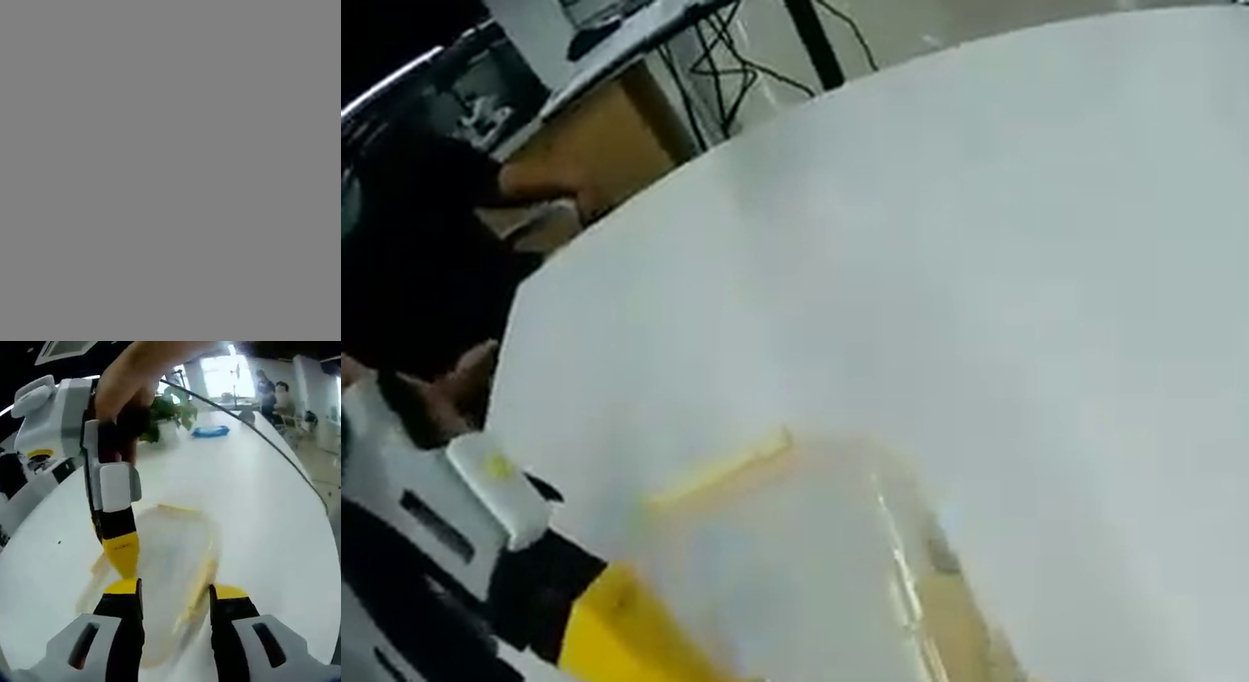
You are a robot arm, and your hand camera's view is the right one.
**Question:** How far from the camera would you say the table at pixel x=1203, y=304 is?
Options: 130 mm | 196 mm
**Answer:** 196 mm

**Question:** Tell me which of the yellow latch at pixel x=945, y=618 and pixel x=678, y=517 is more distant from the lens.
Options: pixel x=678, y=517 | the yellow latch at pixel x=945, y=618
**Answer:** pixel x=678, y=517

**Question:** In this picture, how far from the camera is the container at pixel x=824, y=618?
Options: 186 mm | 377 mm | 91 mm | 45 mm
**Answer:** 186 mm

